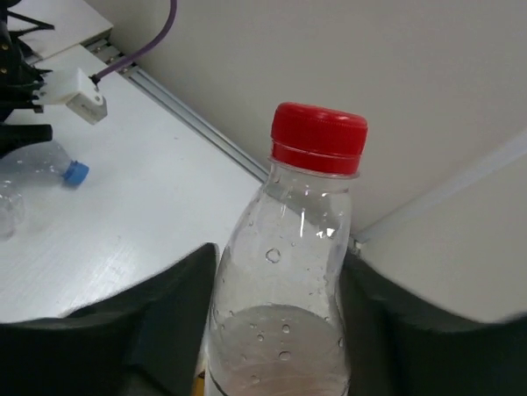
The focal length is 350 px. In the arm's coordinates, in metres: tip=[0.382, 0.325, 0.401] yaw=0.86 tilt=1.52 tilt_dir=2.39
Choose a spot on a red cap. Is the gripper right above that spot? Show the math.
Red cap: at (318, 140)
Spot straight below the gripper: (69, 377)
Offset right in the picture ≈ -0.025 m, ignoring height (the point only appears right of the landing spot because of the viewpoint)
Offset up in the picture ≈ 0.006 m
Picture right, in the arm's axes = (cos(yaw), sin(yaw)) = (cos(0.86), sin(0.86)) = (0.652, 0.758)
Picture up, in the arm's axes = (-sin(yaw), cos(yaw)) = (-0.758, 0.652)
Move = offset right × picture right + offset up × picture up = -0.025 × (0.652, 0.758) + 0.006 × (-0.758, 0.652) = (-0.021, -0.015) m
Goal = tip + move = (0.382, 0.325) + (-0.021, -0.015) = (0.361, 0.310) m
Distance to move = √((-0.021)² + (-0.015)²) = 0.026 m
Lined up (within 0.02 m)? 0.026 ≥ 0.02, so no
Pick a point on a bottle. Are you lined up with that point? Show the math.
Bottle: at (277, 364)
Spot straight below the gripper: (69, 377)
Offset right in the picture ≈ -0.001 m
Offset up in the picture ≈ -0.047 m, ignoring height (the point only appears above the landing spot because of the viewpoint)
Picture right, in the arm's axes = (cos(yaw), sin(yaw)) = (cos(0.86), sin(0.86)) = (0.652, 0.758)
Picture up, in the arm's axes = (-sin(yaw), cos(yaw)) = (-0.758, 0.652)
Move = offset right × picture right + offset up × picture up = -0.001 × (0.652, 0.758) + (-0.047) × (-0.758, 0.652) = (0.035, -0.031) m
Goal = tip + move = (0.382, 0.325) + (0.035, -0.031) = (0.417, 0.294) m
Distance to move = √(0.035² + (-0.031)²) = 0.047 m
Lined up (within 0.02 m)? 0.047 ≥ 0.02, so no
